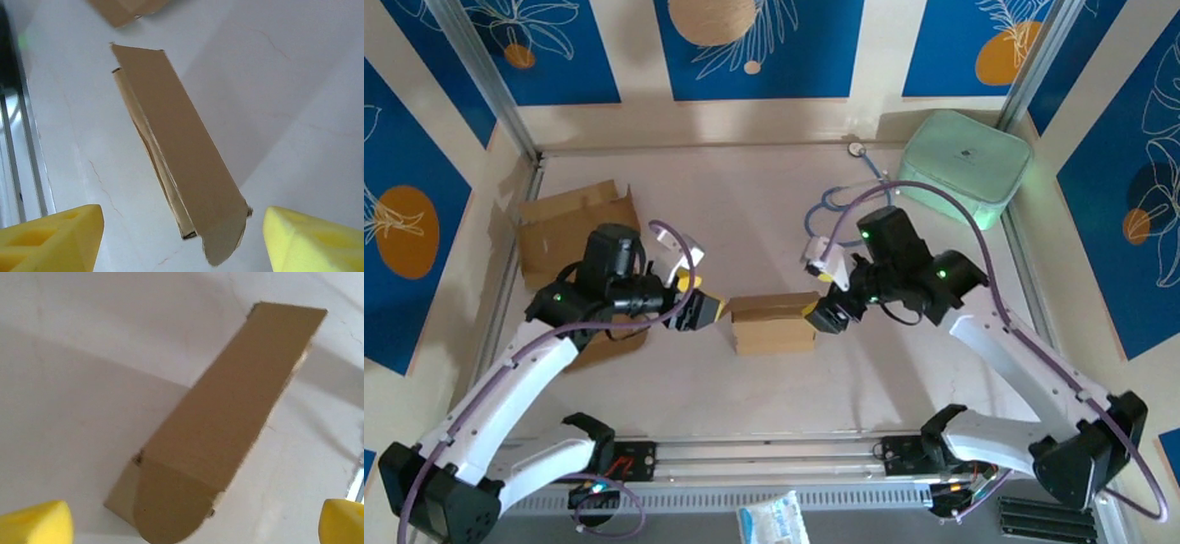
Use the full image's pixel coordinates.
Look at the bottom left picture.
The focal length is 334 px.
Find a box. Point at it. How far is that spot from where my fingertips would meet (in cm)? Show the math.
Where the fingertips would meet: pixel (195, 517), depth ≈ 9.4 cm
Box: pixel (232, 420), depth ≈ 16.9 cm
Forward = object depth - fingertip depth = 16.9 - 9.4 = 7.5 cm
Right of the fingertips ≈ 2.0 cm
Down from the fingertips ≈ -2.2 cm
Total distance = sqrt(forward^2 + right^2 + down^2) = sqrt(7.5^2 + 2.0^2 + (-2.2)^2) = 8.1 cm
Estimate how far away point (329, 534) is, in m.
0.088
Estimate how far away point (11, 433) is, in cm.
29.6
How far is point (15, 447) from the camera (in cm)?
29.1
